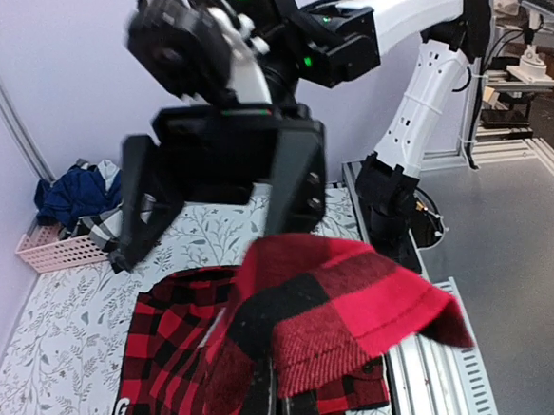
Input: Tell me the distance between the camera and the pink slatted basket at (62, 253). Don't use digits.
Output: five hundred seventy-two millimetres
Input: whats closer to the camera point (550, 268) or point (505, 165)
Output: point (550, 268)
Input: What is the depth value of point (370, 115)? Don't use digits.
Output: six hundred thirty-four millimetres
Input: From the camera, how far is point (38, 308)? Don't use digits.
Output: five hundred thirty-four millimetres
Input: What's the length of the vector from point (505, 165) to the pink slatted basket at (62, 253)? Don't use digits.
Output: nine hundred ninety millimetres
